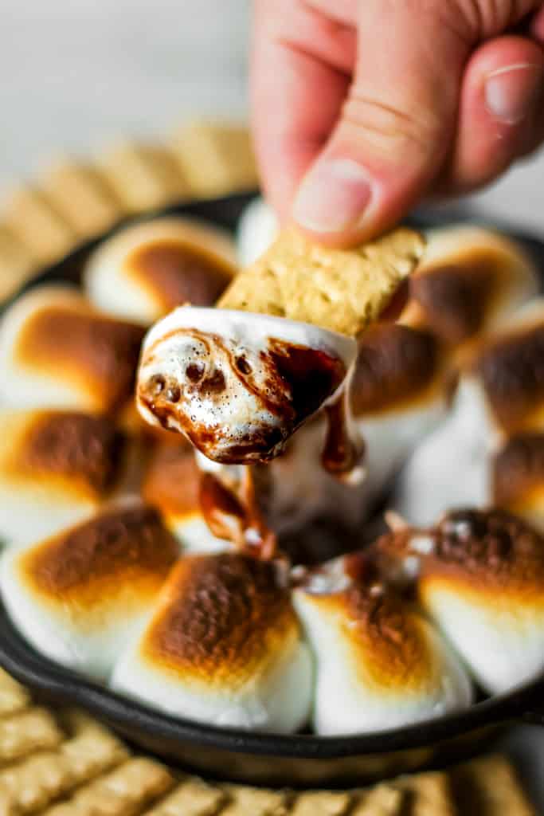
> Which is nearer to us in this shot, the graham cracker piece located at (326, 280) or the spot at (476, 292)?
the graham cracker piece located at (326, 280)
> How much distance separates the camera from the spot at (299, 488)?
32.2 cm
> Estimate the camera's range to the spot at (445, 93).
31.9 cm
> Need depth of the spot at (1, 616) from the camera.
30.8 cm
